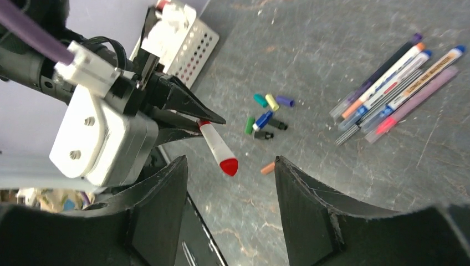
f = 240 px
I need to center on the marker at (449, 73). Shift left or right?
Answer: right
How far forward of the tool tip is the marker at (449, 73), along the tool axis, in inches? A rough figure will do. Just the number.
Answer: 5
